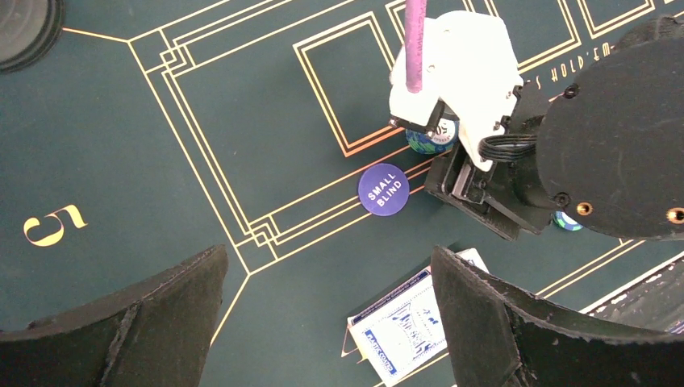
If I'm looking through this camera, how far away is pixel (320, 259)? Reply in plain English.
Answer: Roughly 0.312 meters.
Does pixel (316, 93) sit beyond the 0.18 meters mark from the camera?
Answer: yes
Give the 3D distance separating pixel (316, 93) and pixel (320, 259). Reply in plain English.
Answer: Best guess: 0.147 meters.
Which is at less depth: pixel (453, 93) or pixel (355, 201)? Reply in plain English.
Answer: Should be pixel (453, 93).
